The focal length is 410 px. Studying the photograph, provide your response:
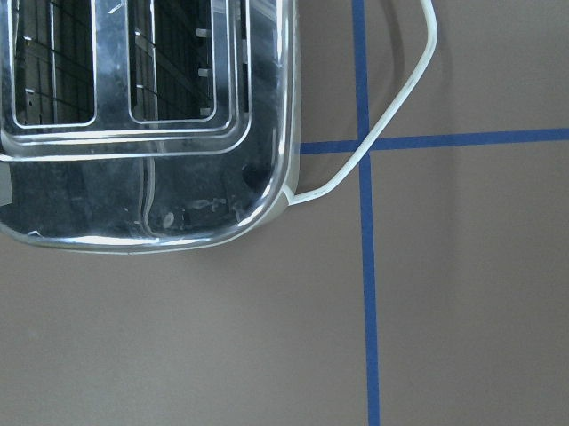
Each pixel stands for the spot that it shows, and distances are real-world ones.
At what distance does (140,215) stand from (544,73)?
33.8 cm

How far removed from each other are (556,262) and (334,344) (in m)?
0.198

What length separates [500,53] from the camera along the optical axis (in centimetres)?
33.8

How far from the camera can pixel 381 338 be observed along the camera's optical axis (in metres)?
0.354

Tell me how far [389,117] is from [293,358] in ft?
0.721

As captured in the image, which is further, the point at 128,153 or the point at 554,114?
the point at 554,114

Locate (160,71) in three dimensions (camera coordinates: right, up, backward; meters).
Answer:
(-0.066, 0.077, -0.220)

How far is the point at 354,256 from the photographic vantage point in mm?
353

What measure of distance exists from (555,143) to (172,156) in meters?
0.318

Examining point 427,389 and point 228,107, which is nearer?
point 228,107

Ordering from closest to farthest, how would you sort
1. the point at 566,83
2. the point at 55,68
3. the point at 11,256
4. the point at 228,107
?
the point at 228,107 < the point at 55,68 < the point at 566,83 < the point at 11,256

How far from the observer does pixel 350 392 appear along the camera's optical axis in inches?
14.09

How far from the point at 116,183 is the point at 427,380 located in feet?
1.000

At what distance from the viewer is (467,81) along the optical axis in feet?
1.117

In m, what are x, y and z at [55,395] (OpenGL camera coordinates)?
(-0.208, -0.164, -0.373)

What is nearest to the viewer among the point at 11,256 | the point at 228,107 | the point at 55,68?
the point at 228,107

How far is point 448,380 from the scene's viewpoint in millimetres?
352

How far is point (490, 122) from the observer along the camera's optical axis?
1.119ft

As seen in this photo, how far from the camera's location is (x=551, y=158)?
339 millimetres

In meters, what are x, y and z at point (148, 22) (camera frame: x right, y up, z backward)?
(-0.067, 0.095, -0.203)

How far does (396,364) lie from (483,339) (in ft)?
0.247

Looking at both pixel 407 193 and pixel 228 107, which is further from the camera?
pixel 407 193

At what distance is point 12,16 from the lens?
188mm
